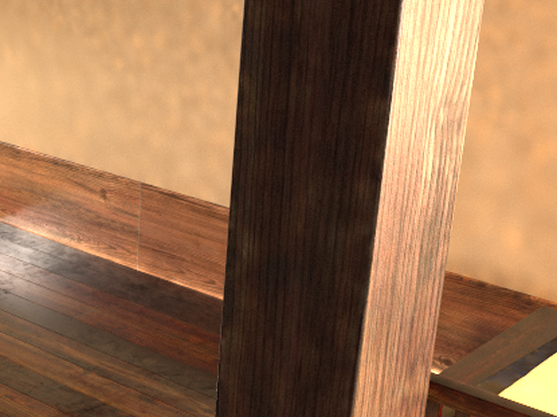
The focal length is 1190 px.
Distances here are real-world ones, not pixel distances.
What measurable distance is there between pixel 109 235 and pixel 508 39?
1.62 metres

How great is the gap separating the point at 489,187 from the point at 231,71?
2.97 ft

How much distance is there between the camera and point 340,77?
0.72 m

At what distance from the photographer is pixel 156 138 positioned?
397cm

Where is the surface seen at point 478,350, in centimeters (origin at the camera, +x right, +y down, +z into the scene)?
(47, 34, 288)

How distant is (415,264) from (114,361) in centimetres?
272

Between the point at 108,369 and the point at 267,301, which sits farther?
the point at 108,369

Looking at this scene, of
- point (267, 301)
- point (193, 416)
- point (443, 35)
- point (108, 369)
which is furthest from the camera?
point (108, 369)

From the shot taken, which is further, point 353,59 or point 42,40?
point 42,40

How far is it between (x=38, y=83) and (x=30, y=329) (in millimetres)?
1060

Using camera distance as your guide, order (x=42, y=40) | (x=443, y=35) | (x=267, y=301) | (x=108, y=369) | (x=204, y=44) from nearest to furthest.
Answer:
(x=443, y=35)
(x=267, y=301)
(x=108, y=369)
(x=204, y=44)
(x=42, y=40)

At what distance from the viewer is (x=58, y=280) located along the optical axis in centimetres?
397

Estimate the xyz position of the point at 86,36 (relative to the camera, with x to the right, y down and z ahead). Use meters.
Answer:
(-0.66, -0.59, 4.06)

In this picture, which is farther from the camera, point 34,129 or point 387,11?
point 34,129

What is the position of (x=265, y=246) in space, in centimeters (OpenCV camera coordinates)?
(-1, 2, 78)

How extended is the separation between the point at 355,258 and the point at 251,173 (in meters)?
0.09

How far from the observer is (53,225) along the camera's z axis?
4.34 m

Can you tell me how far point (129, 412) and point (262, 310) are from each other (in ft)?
7.92

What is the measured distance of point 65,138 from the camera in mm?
4221

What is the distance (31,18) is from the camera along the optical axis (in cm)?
419

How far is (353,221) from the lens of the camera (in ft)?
2.42

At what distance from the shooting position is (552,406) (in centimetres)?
262

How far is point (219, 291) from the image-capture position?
155 inches
